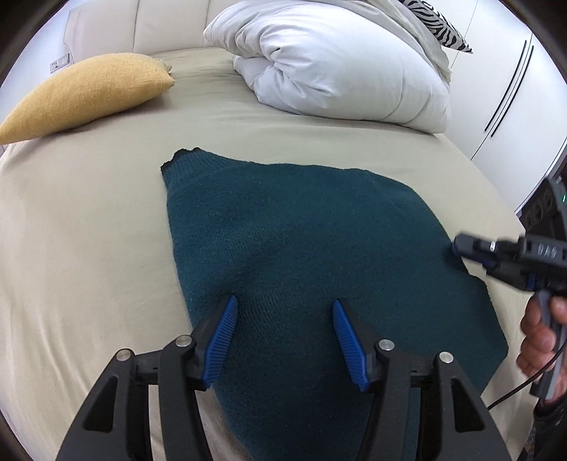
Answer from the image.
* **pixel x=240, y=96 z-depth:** 36.2 cm.
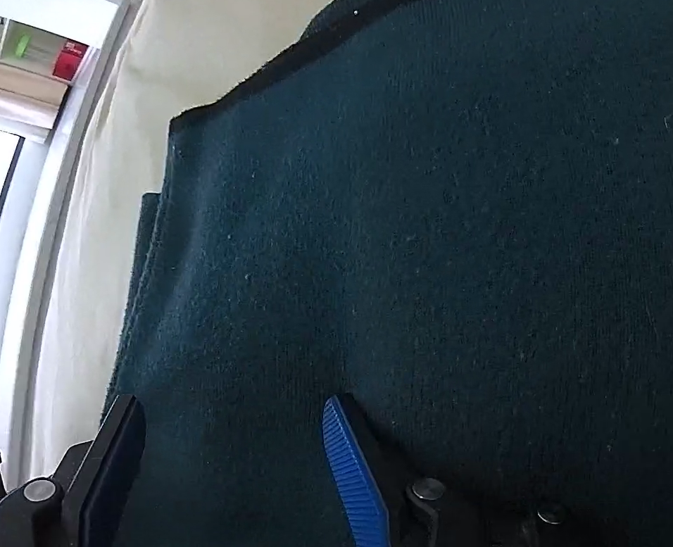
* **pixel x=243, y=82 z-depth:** 19.9 cm.
